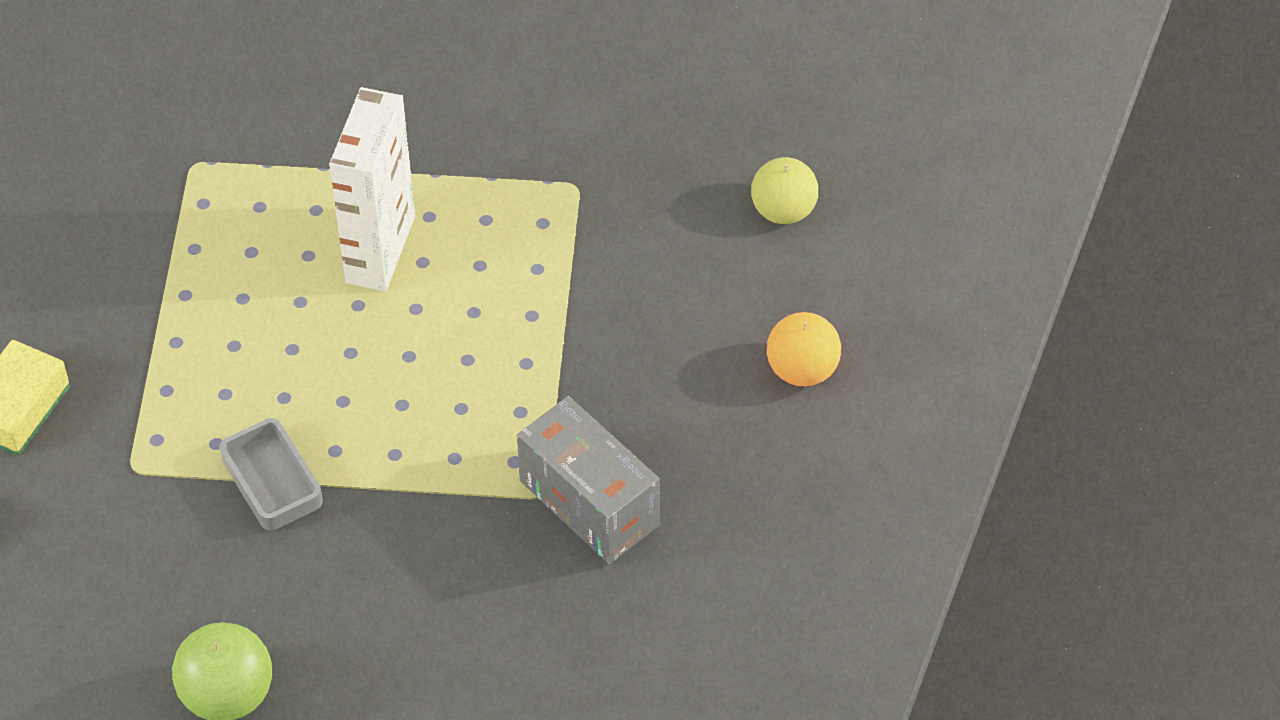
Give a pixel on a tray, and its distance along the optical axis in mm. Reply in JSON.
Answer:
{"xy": [271, 474], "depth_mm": 2819}

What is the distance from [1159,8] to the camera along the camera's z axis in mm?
3134

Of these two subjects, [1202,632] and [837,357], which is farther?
[1202,632]

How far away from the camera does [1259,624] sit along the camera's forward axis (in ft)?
12.111

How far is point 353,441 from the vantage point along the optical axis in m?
2.842

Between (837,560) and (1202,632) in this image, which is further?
(1202,632)

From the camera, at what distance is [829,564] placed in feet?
9.084

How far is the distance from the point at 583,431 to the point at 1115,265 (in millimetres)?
1405

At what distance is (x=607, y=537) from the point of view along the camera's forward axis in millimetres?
2731

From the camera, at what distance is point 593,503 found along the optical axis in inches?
106.80

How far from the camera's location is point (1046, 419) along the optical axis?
3.857 metres

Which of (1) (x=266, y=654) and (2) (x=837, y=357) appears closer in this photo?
(1) (x=266, y=654)

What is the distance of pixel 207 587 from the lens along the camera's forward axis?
2.759 metres

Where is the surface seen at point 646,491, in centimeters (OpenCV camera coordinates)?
(0.6, 11.3, 272.5)

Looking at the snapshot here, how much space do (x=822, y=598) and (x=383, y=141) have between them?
558 mm

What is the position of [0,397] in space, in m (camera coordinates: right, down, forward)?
(-0.568, 0.033, 2.826)

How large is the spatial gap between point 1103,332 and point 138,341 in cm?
145.2

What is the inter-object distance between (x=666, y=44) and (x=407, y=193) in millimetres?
334
